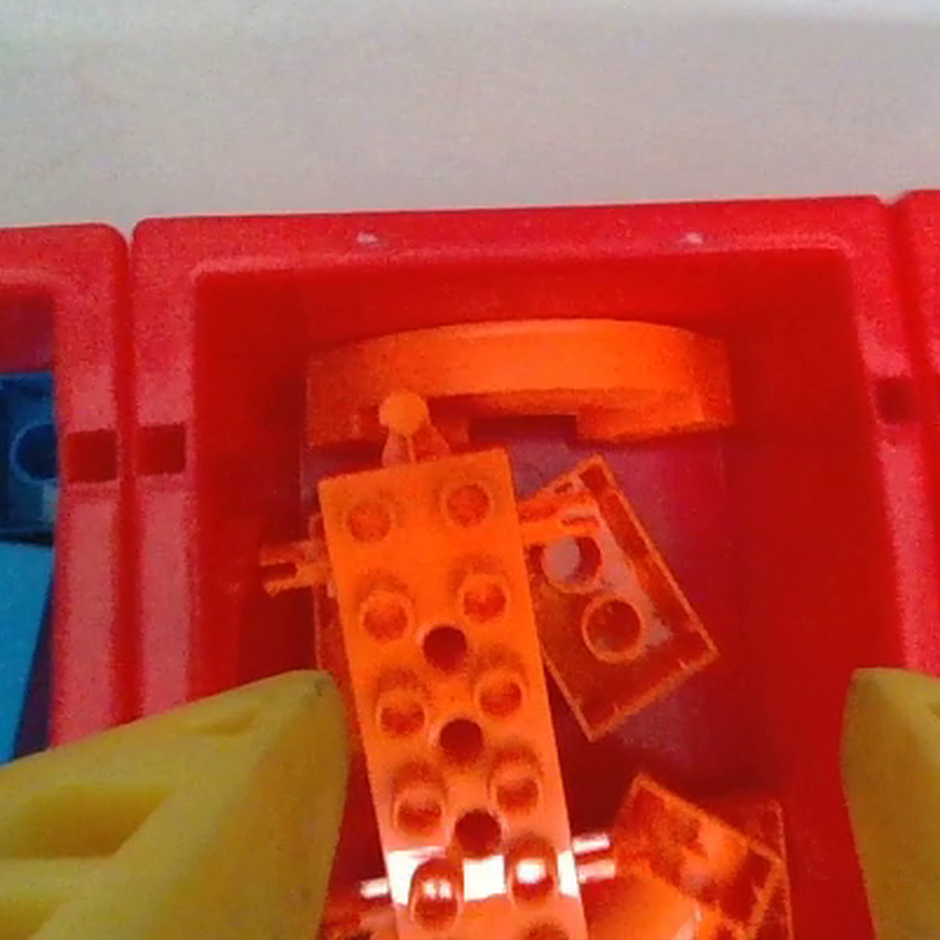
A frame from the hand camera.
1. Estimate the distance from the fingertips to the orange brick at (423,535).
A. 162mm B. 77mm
B
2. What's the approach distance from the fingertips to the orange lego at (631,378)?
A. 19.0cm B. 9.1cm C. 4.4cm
B
